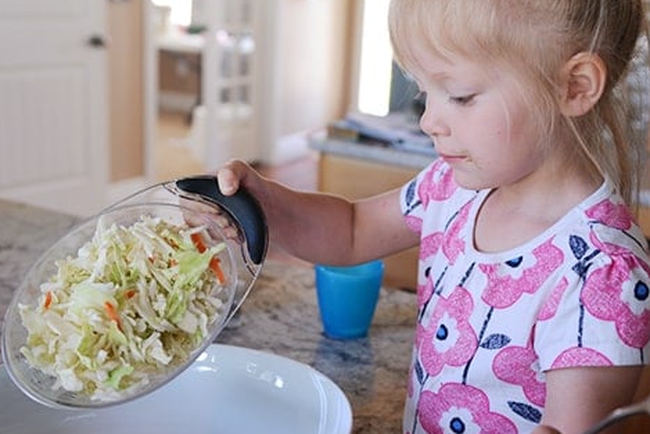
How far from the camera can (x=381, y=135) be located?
209 cm

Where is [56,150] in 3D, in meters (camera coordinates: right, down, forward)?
(-1.23, -0.31, 3.99)

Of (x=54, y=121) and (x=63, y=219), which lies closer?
(x=63, y=219)

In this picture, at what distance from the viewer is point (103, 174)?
14.0 feet

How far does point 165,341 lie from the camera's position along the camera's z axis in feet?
2.38

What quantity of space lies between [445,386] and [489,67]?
316mm

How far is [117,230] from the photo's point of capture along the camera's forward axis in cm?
77

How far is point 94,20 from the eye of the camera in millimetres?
4040

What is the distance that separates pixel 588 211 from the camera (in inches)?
31.1

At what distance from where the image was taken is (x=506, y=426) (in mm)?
812

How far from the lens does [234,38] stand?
558cm

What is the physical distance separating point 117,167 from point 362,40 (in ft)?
7.15

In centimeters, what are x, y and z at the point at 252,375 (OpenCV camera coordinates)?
(-7, 15, 83)

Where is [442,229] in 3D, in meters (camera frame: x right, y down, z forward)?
(0.13, 0.01, 0.95)

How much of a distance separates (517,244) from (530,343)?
101 millimetres

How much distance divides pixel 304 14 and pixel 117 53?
6.15 ft

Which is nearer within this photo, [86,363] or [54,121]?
[86,363]

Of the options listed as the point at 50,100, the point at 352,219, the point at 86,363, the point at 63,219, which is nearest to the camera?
the point at 86,363

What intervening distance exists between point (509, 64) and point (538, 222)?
0.17 metres

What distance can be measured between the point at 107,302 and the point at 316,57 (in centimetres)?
571

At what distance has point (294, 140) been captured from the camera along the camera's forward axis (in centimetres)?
618

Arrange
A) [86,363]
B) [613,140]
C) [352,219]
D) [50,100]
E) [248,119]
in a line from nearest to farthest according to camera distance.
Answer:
1. [86,363]
2. [613,140]
3. [352,219]
4. [50,100]
5. [248,119]

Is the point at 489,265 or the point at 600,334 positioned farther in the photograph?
the point at 489,265
